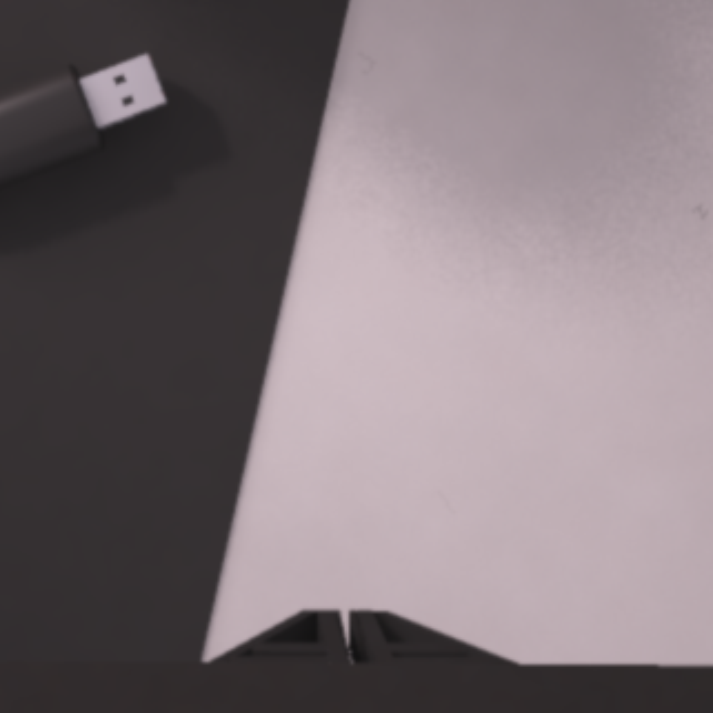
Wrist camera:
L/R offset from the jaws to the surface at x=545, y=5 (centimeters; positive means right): 3.9
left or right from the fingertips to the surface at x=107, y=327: left
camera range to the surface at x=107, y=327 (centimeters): 16.9
